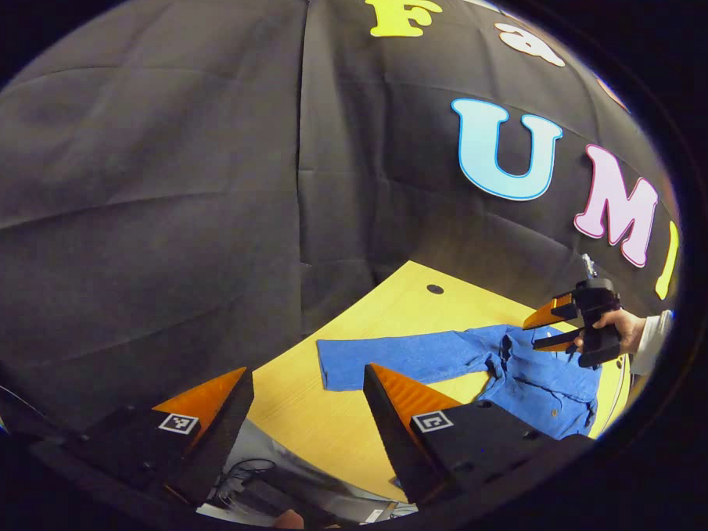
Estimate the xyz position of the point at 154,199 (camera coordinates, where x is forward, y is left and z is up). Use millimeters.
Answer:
(407, 433, 174)

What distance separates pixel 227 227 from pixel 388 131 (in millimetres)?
597

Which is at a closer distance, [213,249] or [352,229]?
[213,249]

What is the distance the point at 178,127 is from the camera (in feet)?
1.254

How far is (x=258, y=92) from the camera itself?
1.647ft

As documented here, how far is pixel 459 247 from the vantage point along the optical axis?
0.778m

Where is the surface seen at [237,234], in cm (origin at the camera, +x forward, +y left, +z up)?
(63.2, 31.9, 10.0)

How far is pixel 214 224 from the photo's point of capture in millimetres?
566

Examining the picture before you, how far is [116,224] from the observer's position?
0.347m

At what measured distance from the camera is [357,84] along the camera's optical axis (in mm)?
618

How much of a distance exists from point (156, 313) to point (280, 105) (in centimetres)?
75.8

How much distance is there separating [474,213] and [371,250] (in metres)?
0.422

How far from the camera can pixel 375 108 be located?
0.662 metres

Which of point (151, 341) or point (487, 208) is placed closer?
point (151, 341)

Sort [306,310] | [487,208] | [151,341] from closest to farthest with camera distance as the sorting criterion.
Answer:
[151,341], [487,208], [306,310]

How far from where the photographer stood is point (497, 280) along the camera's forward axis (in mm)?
751

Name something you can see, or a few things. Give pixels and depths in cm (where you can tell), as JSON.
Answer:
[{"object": "blue shirt", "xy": [540, 385]}, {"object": "yellow wooden table", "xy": [314, 416], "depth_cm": 30.8}]

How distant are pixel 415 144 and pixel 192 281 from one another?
789 millimetres
